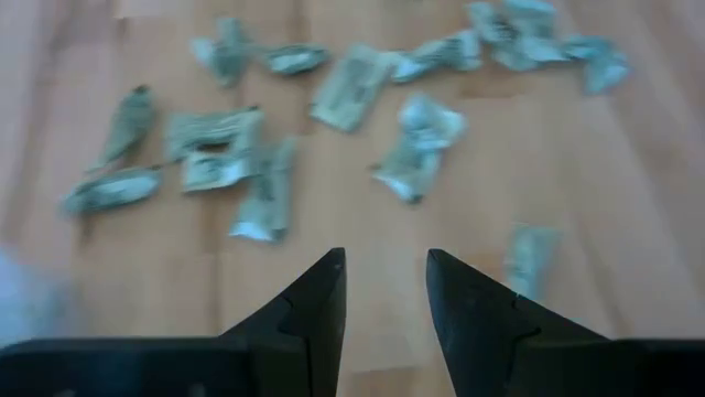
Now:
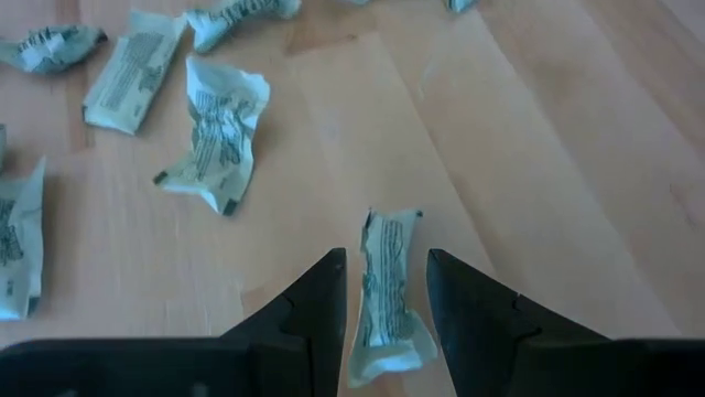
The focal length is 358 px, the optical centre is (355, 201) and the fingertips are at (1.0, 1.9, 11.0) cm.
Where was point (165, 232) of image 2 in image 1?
[369, 205]
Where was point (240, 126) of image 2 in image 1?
[433, 144]
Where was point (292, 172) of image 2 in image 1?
[461, 184]
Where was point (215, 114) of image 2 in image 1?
[418, 132]
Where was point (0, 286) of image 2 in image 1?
[261, 216]
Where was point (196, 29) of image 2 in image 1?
[398, 65]
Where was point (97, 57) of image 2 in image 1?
[319, 69]
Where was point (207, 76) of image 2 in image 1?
[421, 107]
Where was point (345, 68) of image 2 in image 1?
[503, 117]
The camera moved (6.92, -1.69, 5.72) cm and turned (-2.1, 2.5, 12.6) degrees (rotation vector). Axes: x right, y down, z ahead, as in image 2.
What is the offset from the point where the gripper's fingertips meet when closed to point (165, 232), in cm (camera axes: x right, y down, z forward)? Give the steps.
Match in image 1: (369, 205)
Lens distortion: small
Without the rotation = (369, 205) rotated by (2.1, -2.5, -12.6) degrees = (353, 191)
Shift in x = 353 - 165 = 188 px
Pixels from centre = 353 - 355 = -2 px
Depth = (focal length · move right - pixels from centre · move ahead) / shift = (358 · 6.92 - (-2) · 5.72) / 188 = (2477.36 - (-11.44)) / 188 = 2488.8 / 188 = 13.2 cm
Right of the camera = (x - centre x) · depth / focal length = (165 - 355) · 13.2 / 358 = -7.0 cm
Down from the camera = (y - centre y) · depth / focal length = (232 - 201) · 13.2 / 358 = 1.1 cm
Offset = (right, down, depth) - fingertips = (-7.0, 1.1, 13.2) - (1.0, 1.9, 11.0) = (-8.0, -0.8, 2.2) cm
Between the fingers? no
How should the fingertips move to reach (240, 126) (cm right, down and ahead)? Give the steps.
Match in image 1: (433, 144)
Lens distortion: small
Without the rotation = (433, 144) rotated by (2.1, -2.5, -12.6) degrees = (402, 117)
Shift in x = 402 - 240 = 162 px
Pixels from centre = 402 - 355 = 47 px
Depth = (focal length · move right - pixels from centre · move ahead) / shift = (358 · 6.92 - 47 · 5.72) / 162 = (2477.36 - 268.84) / 162 = 2208.52 / 162 = 13.6 cm
Right of the camera = (x - centre x) · depth / focal length = (240 - 355) · 13.6 / 358 = -4.4 cm
Down from the camera = (y - centre y) · depth / focal length = (126 - 201) · 13.6 / 358 = -2.8 cm
Offset = (right, down, depth) - fingertips = (-4.4, -2.8, 13.6) - (1.0, 1.9, 11.0) = (-5.4, -4.7, 2.6) cm
Between the fingers? no
